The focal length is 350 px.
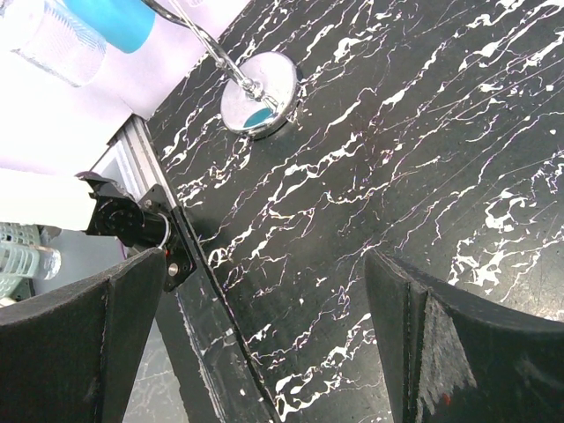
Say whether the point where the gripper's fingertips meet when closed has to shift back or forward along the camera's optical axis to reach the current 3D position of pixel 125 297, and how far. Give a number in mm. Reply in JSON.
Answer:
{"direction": "back", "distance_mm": 41}

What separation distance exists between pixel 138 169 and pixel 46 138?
0.201 metres

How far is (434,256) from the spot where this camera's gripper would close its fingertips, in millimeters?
266

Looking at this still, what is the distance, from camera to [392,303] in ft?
0.373

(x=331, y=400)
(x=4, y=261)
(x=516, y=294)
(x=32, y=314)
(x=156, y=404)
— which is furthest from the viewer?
(x=4, y=261)

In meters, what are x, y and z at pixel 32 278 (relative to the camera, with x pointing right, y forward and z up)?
(-0.542, 0.741, -0.137)

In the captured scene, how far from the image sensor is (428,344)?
0.088 m

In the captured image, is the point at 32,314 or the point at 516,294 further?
the point at 516,294

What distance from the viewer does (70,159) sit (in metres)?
0.746

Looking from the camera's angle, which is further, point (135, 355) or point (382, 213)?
point (382, 213)

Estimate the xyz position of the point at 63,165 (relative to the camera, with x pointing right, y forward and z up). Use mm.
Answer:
(-477, 749, 108)

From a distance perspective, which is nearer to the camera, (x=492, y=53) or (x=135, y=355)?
(x=135, y=355)

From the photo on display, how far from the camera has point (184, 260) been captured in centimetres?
54.0

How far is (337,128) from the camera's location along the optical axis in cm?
46.1

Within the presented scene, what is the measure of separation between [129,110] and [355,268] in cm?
59.1

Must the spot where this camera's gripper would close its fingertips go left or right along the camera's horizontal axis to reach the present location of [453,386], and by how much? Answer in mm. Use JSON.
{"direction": "right", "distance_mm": 46}

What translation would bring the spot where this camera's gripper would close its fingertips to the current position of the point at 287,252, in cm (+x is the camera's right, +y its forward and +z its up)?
(1.5, 30.1, -3.2)

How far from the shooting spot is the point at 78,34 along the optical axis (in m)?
0.364

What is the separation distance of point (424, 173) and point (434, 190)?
2.4cm

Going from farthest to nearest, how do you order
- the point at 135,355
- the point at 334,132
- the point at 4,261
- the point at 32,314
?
the point at 4,261, the point at 334,132, the point at 135,355, the point at 32,314

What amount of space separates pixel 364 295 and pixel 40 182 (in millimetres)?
401

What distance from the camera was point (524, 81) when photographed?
0.356 m

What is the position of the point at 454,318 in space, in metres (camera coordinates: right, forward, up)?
(0.038, 0.076, -0.023)

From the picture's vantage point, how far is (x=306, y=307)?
0.415 meters

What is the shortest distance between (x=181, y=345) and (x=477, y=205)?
1.397 feet

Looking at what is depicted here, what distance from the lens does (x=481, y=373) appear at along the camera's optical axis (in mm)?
66

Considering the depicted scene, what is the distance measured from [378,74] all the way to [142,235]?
402 millimetres
